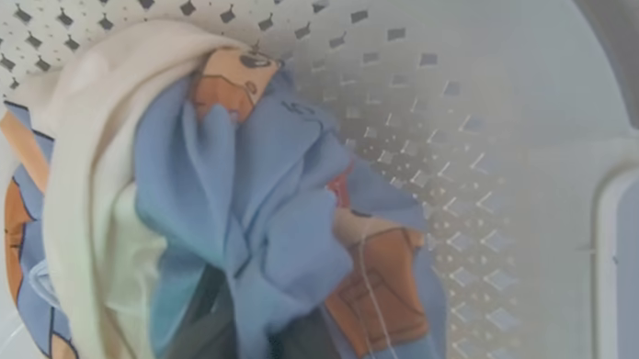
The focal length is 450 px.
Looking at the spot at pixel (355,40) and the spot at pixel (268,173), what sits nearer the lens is the spot at pixel (268,173).
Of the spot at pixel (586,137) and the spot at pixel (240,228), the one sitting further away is the spot at pixel (586,137).
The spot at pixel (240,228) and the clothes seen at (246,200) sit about 6 mm from each other.
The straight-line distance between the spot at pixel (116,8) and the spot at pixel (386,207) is 91 mm.
